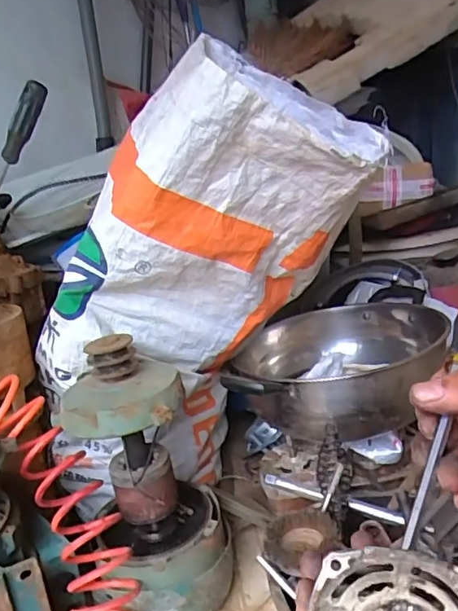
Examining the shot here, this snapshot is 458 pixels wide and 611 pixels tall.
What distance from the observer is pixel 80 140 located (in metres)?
1.631

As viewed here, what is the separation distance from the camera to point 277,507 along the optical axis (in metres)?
0.810

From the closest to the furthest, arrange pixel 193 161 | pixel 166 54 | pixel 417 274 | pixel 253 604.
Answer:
pixel 193 161 → pixel 253 604 → pixel 417 274 → pixel 166 54

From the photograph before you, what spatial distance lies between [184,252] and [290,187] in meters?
0.133

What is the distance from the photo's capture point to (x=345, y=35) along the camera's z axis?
88.85 inches

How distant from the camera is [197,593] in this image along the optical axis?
2.032 ft

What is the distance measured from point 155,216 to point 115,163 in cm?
15.9

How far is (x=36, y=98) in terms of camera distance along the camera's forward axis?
0.680 meters

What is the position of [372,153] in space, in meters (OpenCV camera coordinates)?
(0.196, -0.208, 0.764)

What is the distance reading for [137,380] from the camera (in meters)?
0.601

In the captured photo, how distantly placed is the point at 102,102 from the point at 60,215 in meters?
0.597

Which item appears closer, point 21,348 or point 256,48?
point 21,348

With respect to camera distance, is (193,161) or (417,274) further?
(417,274)

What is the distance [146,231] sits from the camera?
1.880 ft

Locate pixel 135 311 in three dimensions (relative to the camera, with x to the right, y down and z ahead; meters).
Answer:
(-0.116, 0.008, 0.662)

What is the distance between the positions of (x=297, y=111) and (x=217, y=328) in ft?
1.197

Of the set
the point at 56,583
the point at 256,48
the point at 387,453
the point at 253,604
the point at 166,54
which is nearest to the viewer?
the point at 56,583

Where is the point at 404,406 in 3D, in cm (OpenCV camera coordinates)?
(24.0, 13.9, 74.3)

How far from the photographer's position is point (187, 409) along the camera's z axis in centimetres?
83.9

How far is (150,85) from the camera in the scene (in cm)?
190.5

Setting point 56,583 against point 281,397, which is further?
point 281,397

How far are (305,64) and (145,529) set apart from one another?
5.920 ft

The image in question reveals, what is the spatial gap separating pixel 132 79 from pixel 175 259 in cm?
142.1
